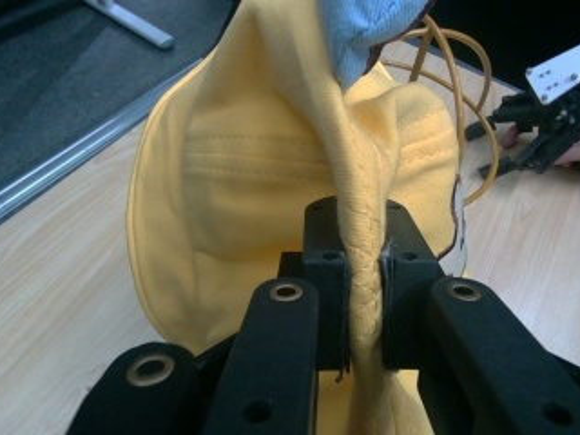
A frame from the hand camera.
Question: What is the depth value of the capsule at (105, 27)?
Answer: Not visible.

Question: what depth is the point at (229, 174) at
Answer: About 15.0 centimetres.

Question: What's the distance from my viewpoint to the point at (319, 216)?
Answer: About 10.1 centimetres.

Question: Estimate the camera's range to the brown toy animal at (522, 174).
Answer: Not in this picture.

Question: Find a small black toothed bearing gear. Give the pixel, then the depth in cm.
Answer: Not in view.

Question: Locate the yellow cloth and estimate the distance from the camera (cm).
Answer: (365, 272), 8.2 centimetres

